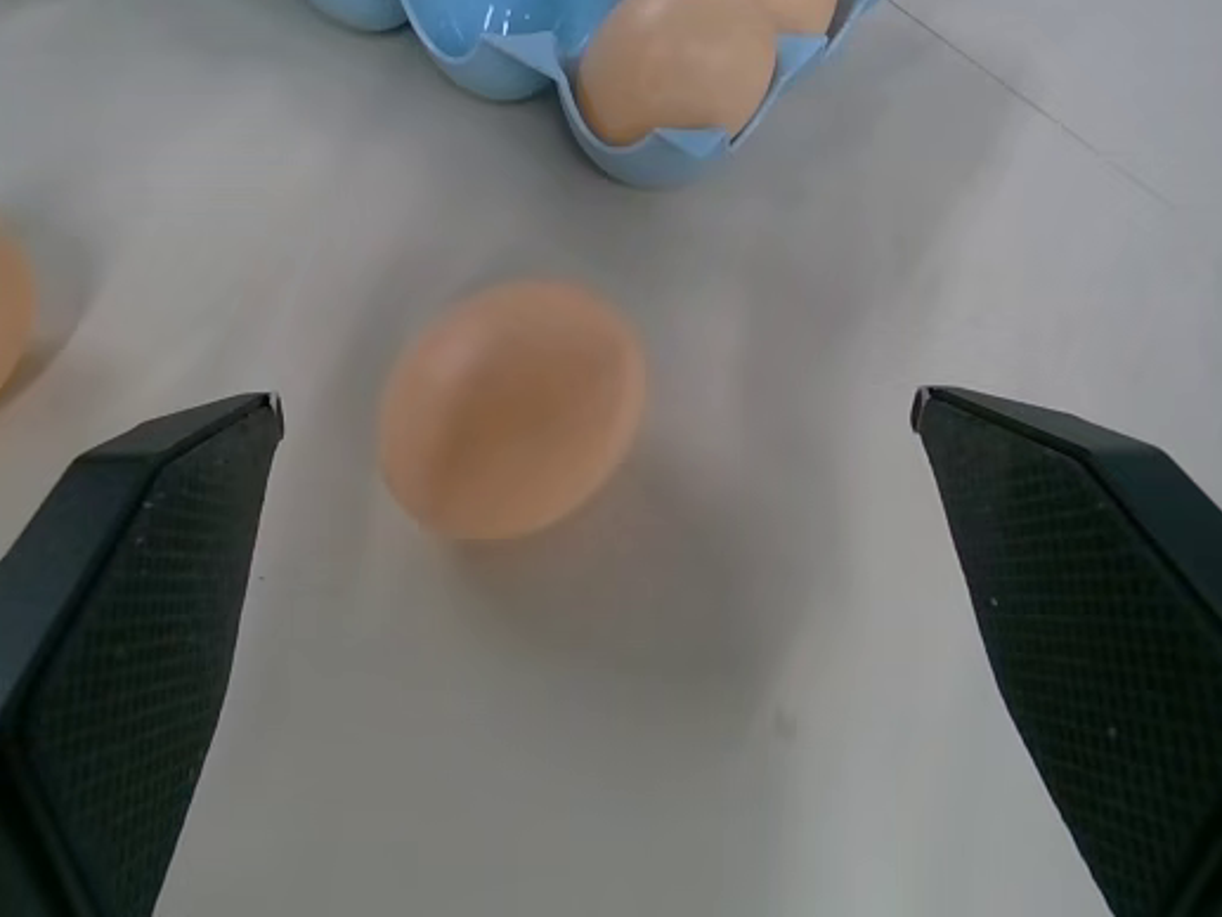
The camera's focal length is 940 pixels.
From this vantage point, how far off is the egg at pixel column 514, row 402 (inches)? 5.7
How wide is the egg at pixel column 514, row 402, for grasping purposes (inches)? 1.9
